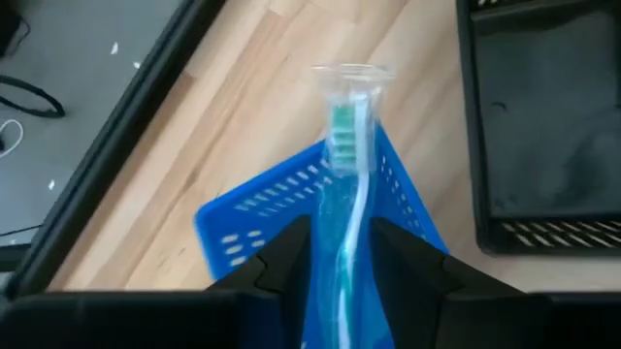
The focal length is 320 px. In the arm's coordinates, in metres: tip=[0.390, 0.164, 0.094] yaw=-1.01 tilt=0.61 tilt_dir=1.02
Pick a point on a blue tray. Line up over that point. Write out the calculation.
Blue tray: pixel (252, 213)
Where the gripper would land: (362, 234)
Gap right in the picture ≈ -0.075 m
Gap up in the picture ≈ 0.014 m
Picture right, in the arm's axes = (cos(yaw), sin(yaw)) = (cos(-1.01), sin(-1.01)) = (0.532, -0.847)
Picture up, in the arm's axes = (-sin(yaw), cos(yaw)) = (0.847, 0.532)
Move = gap right × picture right + gap up × picture up = -0.075 × (0.532, -0.847) + 0.014 × (0.847, 0.532) = (-0.028, 0.071) m
Target = tip + move = (0.390, 0.164) + (-0.028, 0.071) = (0.362, 0.235) m
Length of the move = √((-0.028)² + 0.071²) = 0.076 m
Lined up already (within 0.02 m)? 0.076 ≥ 0.02, so no
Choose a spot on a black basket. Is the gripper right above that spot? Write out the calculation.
Black basket: pixel (543, 126)
Where the gripper would land: (362, 234)
Gap right in the picture ≈ 0.098 m
Gap up in the picture ≈ 0.060 m
Picture right, in the arm's axes = (cos(yaw), sin(yaw)) = (cos(-1.01), sin(-1.01)) = (0.532, -0.847)
Picture up, in the arm's axes = (-sin(yaw), cos(yaw)) = (0.847, 0.532)
Move = gap right × picture right + gap up × picture up = 0.098 × (0.532, -0.847) + 0.060 × (0.847, 0.532) = (0.103, -0.051) m
Target = tip + move = (0.390, 0.164) + (0.103, -0.051) = (0.493, 0.113) m
Length of the move = √(0.103² + (-0.051)²) = 0.115 m
Lined up (within 0.02 m)? 0.115 ≥ 0.02, so no
